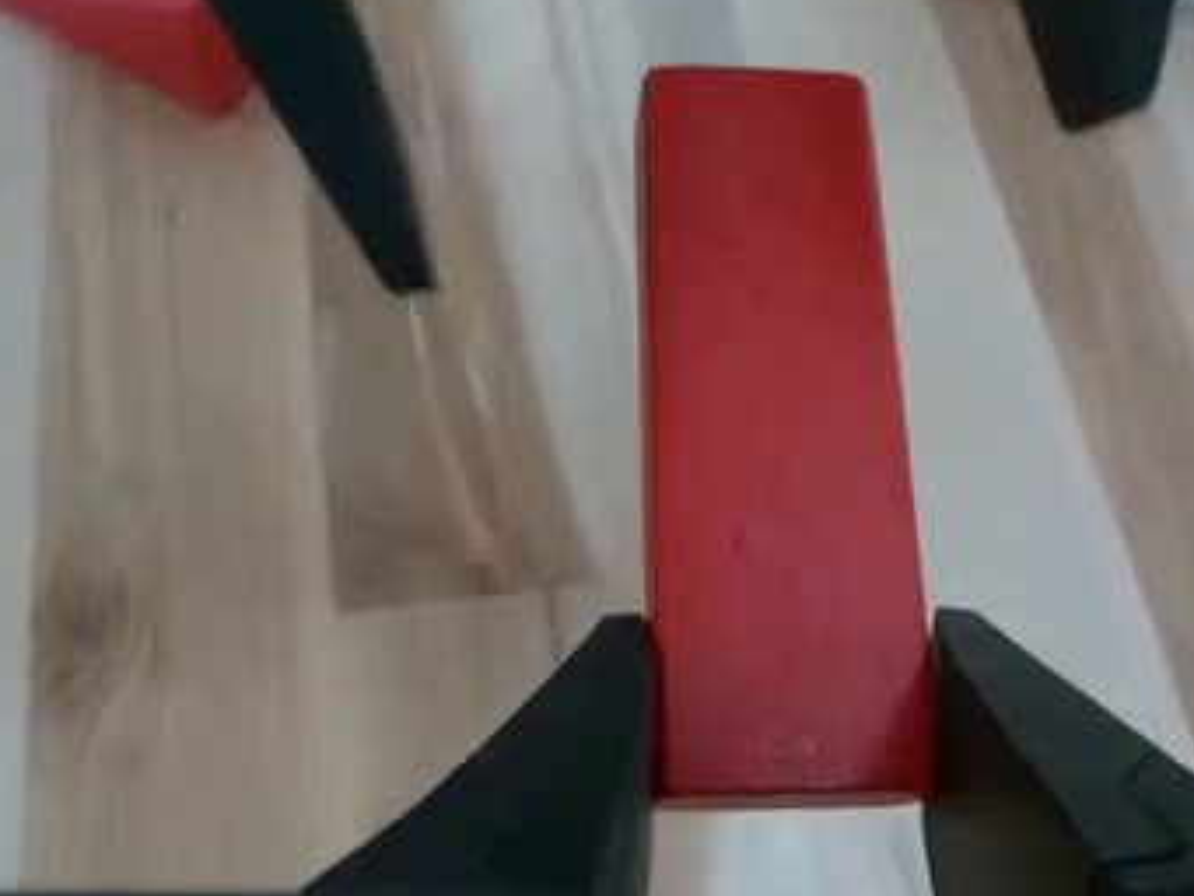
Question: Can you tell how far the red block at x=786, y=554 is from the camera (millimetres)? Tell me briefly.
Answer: Looks like 101 millimetres.

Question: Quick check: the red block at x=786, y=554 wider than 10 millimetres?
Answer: yes

